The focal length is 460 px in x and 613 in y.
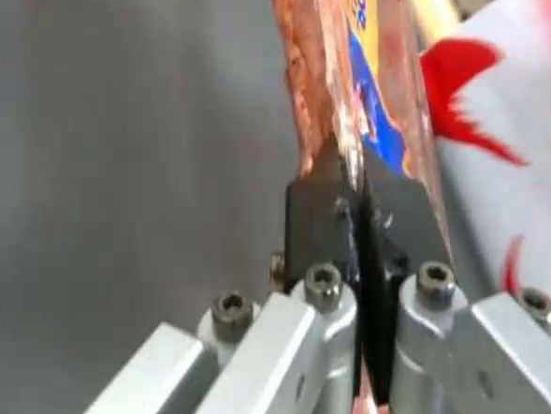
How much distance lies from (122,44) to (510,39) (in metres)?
0.35

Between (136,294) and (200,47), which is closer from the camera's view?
(136,294)

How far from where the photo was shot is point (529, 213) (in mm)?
382

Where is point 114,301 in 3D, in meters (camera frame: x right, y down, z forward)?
(-0.055, 0.024, 0.161)

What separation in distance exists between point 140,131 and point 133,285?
0.05 m

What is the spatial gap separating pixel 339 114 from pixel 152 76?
109 millimetres

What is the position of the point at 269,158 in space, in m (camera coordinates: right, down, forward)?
(-0.003, -0.020, 0.247)

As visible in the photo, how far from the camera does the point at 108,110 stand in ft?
0.61

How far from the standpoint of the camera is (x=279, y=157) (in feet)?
0.83

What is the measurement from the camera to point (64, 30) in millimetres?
182

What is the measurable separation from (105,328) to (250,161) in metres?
0.10

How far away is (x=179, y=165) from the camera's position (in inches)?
7.94

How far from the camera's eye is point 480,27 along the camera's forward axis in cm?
41.3

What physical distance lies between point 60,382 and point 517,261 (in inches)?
14.69

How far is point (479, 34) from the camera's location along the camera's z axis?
0.41 m

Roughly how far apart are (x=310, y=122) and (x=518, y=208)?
12.71 inches

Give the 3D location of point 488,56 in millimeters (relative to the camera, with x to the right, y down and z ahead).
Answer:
(200, -105, 405)

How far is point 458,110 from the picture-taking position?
1.378ft

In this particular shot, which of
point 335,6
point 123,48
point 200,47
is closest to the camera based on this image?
point 335,6

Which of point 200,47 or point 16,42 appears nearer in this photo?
point 16,42

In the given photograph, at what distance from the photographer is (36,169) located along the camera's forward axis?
0.514 ft

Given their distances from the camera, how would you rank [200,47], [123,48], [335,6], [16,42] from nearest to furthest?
1. [335,6]
2. [16,42]
3. [123,48]
4. [200,47]

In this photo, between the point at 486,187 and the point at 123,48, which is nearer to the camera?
the point at 123,48
